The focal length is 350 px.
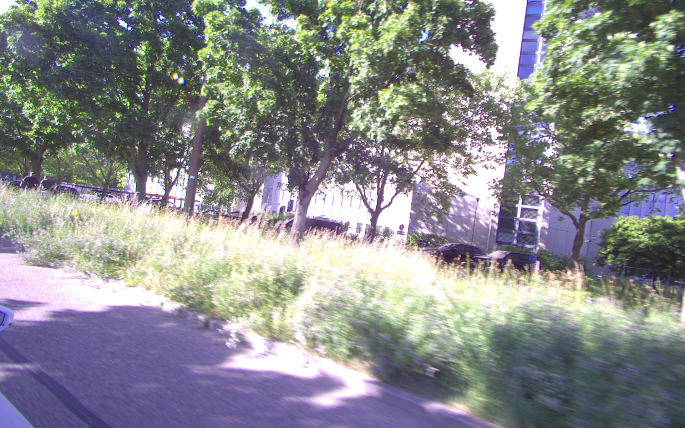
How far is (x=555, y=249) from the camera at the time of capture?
3195cm

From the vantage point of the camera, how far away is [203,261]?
20.0 feet

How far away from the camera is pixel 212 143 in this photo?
19663 millimetres

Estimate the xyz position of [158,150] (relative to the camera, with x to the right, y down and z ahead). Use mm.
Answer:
(-10317, -3900, 19550)

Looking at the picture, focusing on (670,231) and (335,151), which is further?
(670,231)

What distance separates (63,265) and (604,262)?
111 feet

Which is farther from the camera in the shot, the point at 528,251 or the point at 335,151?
the point at 528,251

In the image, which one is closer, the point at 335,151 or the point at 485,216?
the point at 335,151

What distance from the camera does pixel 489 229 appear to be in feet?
105

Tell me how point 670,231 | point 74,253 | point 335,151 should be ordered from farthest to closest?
point 670,231
point 335,151
point 74,253

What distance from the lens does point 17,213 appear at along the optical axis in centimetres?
940

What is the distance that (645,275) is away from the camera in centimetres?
2742

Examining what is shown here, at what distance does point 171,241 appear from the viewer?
21.1ft

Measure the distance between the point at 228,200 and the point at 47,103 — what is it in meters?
37.5

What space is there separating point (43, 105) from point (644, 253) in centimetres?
3635

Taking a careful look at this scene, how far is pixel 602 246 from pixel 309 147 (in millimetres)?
26168

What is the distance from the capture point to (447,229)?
109 feet

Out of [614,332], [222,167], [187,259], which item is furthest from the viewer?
[222,167]

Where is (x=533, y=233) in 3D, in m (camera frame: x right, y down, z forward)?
(16.43, 0.79, 30.45)

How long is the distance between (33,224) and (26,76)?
332 inches

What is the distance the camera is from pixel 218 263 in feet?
18.1

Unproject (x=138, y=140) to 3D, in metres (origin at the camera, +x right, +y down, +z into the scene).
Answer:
(-9.48, -3.69, 16.25)

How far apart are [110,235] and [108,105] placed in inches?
485
